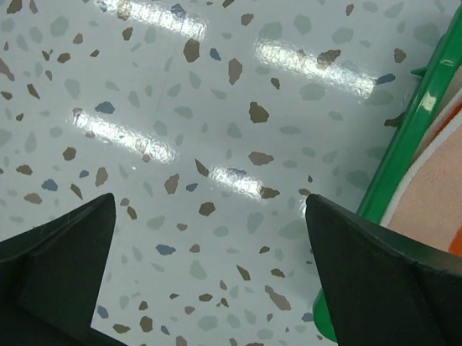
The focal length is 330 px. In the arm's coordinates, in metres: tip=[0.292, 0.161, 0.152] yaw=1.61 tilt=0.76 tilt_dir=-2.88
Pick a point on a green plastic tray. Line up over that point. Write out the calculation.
Green plastic tray: pixel (449, 54)
Spot straight below the gripper: (246, 161)
Offset right in the picture: about 0.125 m
Offset up in the picture: about 0.074 m
Picture right, in the arm's axes = (cos(yaw), sin(yaw)) = (cos(1.61), sin(1.61)) = (-0.039, 0.999)
Picture up, in the arm's axes = (-sin(yaw), cos(yaw)) = (-0.999, -0.039)
Move = offset right * picture right + offset up * picture up = 0.125 * (-0.039, 0.999) + 0.074 * (-0.999, -0.039) = (-0.079, 0.122) m
Target = tip + move = (0.292, 0.161) + (-0.079, 0.122) = (0.213, 0.283) m
Distance to move = sqrt((-0.079)^2 + 0.122^2) = 0.145 m
Lined up before moving (within 0.02 m)? 0.145 >= 0.02, so no
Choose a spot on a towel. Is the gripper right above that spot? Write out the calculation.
Towel: pixel (430, 209)
Spot straight below the gripper: (246, 161)
Offset right in the picture: about 0.127 m
Offset up in the picture: about -0.022 m
Picture right, in the arm's axes = (cos(yaw), sin(yaw)) = (cos(1.61), sin(1.61)) = (-0.039, 0.999)
Picture up, in the arm's axes = (-sin(yaw), cos(yaw)) = (-0.999, -0.039)
Move = offset right * picture right + offset up * picture up = 0.127 * (-0.039, 0.999) + (-0.022) * (-0.999, -0.039) = (0.017, 0.128) m
Target = tip + move = (0.292, 0.161) + (0.017, 0.128) = (0.309, 0.289) m
Distance to move = sqrt(0.017^2 + 0.128^2) = 0.129 m
Lined up (within 0.02 m)? 0.129 >= 0.02, so no
